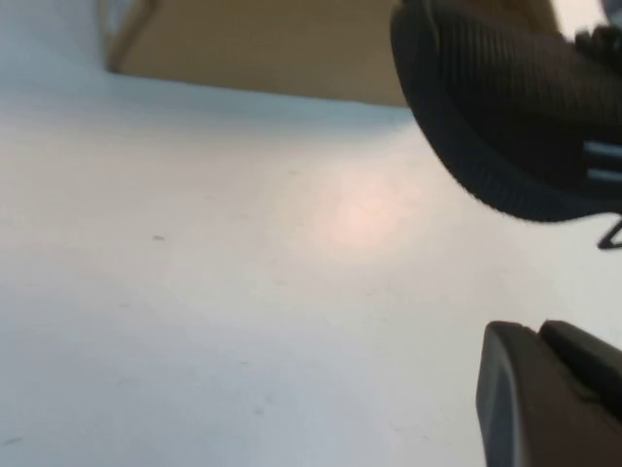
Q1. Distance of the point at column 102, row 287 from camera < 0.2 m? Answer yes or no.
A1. No

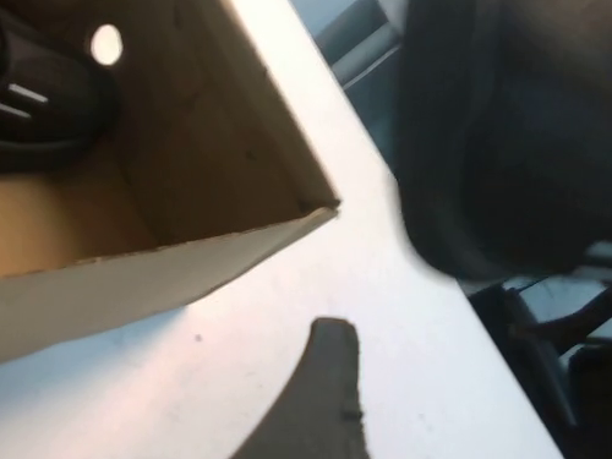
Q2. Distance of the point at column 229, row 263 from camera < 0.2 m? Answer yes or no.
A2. No

